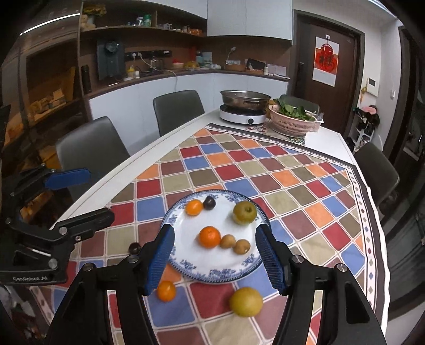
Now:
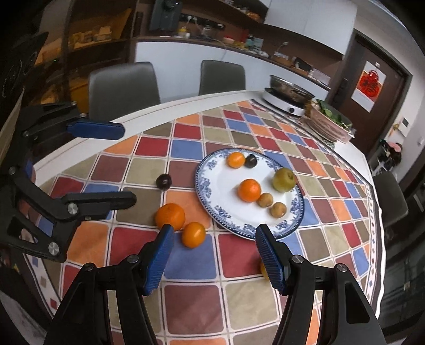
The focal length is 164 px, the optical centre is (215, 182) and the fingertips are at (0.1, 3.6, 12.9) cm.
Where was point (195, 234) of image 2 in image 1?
[167, 290]
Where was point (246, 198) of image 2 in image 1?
[208, 245]
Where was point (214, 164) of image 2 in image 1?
[175, 218]
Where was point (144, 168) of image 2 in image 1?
[118, 238]
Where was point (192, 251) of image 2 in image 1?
[169, 303]
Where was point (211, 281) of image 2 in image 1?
[191, 324]
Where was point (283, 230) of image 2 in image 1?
[249, 266]
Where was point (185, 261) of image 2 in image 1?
[165, 312]
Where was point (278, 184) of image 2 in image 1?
[238, 219]
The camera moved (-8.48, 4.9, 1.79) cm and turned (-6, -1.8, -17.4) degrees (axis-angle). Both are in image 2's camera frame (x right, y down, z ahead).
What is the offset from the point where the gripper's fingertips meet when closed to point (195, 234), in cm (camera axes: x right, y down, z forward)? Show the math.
Match in image 1: (167, 290)
Lens distortion: too large to triangulate
Depth ~ 19.8 cm
Right of the camera ~ -2.4 cm
Down from the camera ~ 6.5 cm
From the fingertips = (right, down, depth) - fingertips = (-2.4, 6.5, 19.8) - (0.1, 3.6, 12.9) = (-2.5, 2.9, 6.9) cm
Between the fingers? no
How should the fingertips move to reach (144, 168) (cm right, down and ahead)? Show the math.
Match in image 1: (118, 238)
Lens distortion: too large to triangulate
Depth ~ 28.4 cm
Right of the camera ~ -13.1 cm
Down from the camera ~ -2.7 cm
From the fingertips = (right, down, depth) - fingertips = (-13.1, -2.7, 28.4) - (0.1, 3.6, 12.9) = (-13.2, -6.3, 15.5) cm
Between the fingers? no
